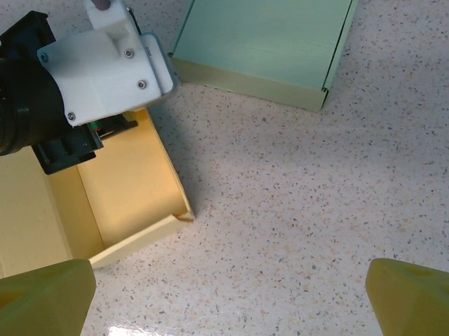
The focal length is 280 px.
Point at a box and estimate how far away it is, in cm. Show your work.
Position in the image: (267, 49)
Edge pixels: (185, 20), (340, 56)
Size in pixels = sqrt((340 - 185)^2 + (56 - 20)^2) = 159 px
Actual size: about 14.5 cm
Depth = focal length * actual size / size in pixels = 280 * 14.5 / 159 = 25.5 cm
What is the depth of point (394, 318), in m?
0.079
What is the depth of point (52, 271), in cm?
8.0
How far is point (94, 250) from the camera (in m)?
0.267
